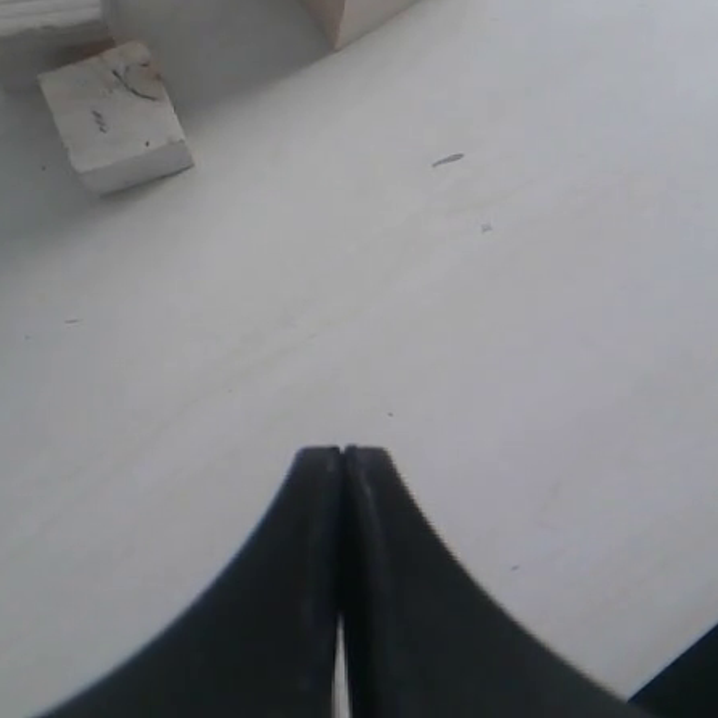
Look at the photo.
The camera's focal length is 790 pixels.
- If I add a logo on one half, which half makes it overlap the small cube at (110, 105), right or left?
= left
- Which side of the small cube at (110, 105) would you tap to send it toward the middle of the picture, left or right?
= left
- Suppose a toy car drives from the large pale wood cube at (28, 5) straight to the photo's right side. Does it have to cross the middle of the photo?
= yes
